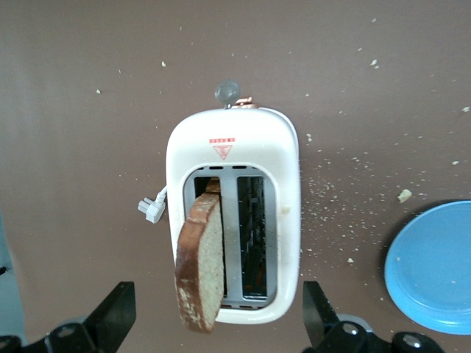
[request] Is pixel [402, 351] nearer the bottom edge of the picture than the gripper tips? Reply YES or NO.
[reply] YES
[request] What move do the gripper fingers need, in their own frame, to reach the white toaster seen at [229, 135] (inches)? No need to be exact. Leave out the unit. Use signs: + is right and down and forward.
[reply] +0, -4, +4
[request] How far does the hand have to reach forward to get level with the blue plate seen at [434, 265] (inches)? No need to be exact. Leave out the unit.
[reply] 9
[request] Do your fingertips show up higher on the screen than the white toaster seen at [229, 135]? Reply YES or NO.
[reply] NO
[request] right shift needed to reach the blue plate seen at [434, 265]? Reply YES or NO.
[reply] YES
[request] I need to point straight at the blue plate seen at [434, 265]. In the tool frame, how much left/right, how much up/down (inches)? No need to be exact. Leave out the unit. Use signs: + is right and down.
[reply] +11, +3
